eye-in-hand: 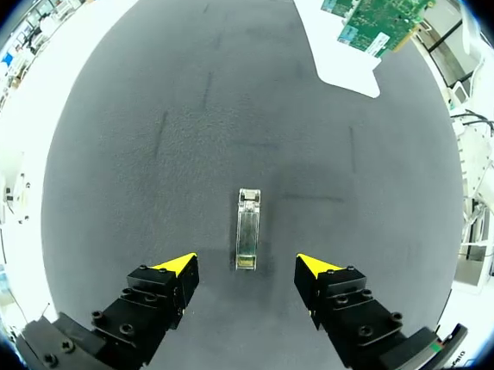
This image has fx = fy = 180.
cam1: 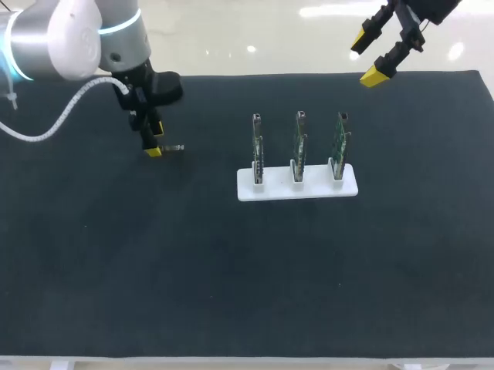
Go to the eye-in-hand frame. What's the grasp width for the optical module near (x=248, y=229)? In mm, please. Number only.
16
